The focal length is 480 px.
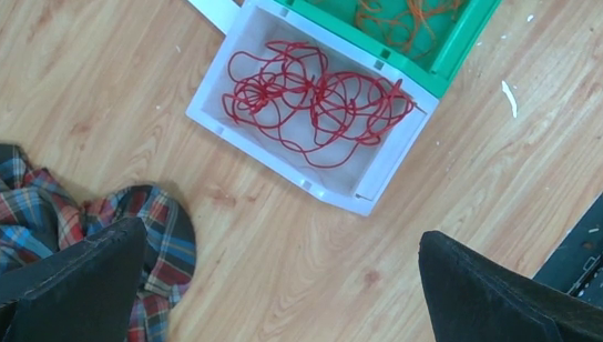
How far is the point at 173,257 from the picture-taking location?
1.620 feet

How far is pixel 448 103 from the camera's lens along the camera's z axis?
0.446m

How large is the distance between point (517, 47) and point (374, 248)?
0.736ft

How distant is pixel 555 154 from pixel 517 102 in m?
0.057

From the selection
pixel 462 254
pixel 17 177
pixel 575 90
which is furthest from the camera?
pixel 17 177

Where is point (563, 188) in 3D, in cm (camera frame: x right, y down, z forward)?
(23.3, 1.5, 43.3)

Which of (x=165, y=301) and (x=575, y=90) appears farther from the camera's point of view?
(x=165, y=301)

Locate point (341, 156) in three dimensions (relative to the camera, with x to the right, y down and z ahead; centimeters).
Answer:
(3.8, -1.4, 46.5)

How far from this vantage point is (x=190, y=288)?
1.670ft

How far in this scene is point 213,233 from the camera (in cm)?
50.0

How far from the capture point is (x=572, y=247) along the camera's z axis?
44.5 cm

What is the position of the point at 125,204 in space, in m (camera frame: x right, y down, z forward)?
(-0.184, 0.035, 0.494)

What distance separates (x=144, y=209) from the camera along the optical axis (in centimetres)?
48.3

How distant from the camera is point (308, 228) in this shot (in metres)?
0.480

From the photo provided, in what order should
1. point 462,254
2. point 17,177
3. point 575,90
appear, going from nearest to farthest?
point 462,254 < point 575,90 < point 17,177

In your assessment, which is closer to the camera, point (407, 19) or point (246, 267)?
point (407, 19)

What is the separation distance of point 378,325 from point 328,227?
0.108 metres

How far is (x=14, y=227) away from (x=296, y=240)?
0.286m

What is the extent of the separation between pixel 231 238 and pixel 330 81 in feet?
0.619

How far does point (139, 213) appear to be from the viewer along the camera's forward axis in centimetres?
48.2

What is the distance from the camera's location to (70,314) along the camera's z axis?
9.7 centimetres

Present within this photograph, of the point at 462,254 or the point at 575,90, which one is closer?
the point at 462,254

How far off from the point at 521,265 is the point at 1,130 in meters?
0.576
